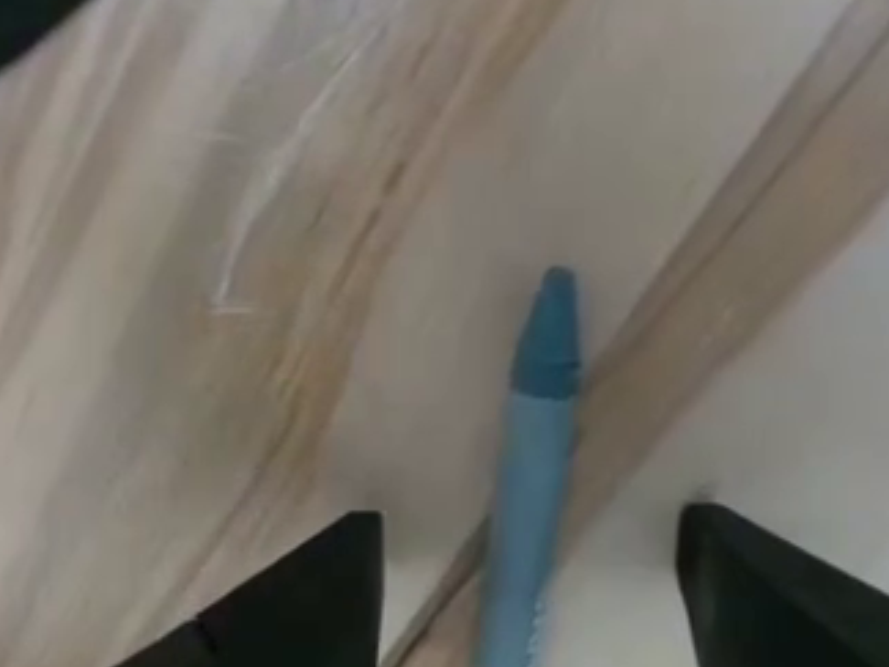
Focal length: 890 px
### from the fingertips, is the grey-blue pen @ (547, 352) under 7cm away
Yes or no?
yes

